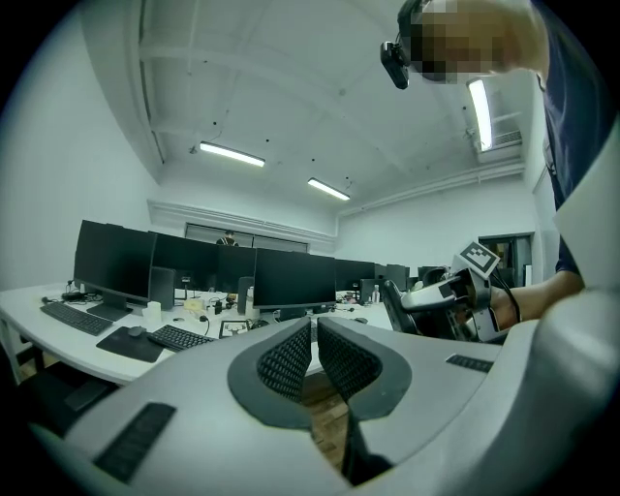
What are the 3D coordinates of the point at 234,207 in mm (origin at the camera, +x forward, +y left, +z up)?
(3337, 1883, 974)

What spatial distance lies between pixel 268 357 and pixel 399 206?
4.213m

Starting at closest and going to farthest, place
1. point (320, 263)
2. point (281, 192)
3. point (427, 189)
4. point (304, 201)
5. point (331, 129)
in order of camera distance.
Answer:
point (320, 263) → point (331, 129) → point (427, 189) → point (281, 192) → point (304, 201)

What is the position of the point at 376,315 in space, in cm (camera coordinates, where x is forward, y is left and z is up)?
(106.6, -53.2, -55.7)

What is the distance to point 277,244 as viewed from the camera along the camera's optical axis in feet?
14.257

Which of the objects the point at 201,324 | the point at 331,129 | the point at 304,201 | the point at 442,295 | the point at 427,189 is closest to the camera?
the point at 442,295

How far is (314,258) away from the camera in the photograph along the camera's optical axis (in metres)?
0.945

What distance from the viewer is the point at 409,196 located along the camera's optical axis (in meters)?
3.055

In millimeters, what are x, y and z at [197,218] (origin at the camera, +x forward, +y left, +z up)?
(2948, 2707, 680)

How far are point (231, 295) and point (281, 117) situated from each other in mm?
2821

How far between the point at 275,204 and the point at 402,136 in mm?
3395

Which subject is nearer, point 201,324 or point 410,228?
point 201,324

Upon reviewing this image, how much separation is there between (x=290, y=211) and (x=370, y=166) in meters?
2.476

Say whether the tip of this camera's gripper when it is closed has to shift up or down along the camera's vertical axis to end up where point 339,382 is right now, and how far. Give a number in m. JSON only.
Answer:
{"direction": "down", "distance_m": 0.036}

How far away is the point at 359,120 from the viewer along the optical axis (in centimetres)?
193.8

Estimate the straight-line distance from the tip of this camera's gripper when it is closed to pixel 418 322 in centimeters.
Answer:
18.5

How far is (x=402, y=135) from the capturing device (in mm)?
2031

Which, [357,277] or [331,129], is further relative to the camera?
[331,129]

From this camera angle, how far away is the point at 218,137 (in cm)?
225.8

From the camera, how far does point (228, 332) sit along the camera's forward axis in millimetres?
590

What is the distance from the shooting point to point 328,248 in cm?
507.2

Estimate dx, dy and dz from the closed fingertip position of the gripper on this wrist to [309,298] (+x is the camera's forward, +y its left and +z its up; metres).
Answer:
(0.751, 0.015, -0.264)

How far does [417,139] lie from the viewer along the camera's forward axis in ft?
6.605

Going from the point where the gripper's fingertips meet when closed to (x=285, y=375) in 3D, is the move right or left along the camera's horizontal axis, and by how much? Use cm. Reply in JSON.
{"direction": "left", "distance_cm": 2.3}

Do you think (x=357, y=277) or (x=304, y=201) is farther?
(x=304, y=201)

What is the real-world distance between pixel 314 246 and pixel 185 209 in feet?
12.262

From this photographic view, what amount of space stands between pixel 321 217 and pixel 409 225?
2.666 meters
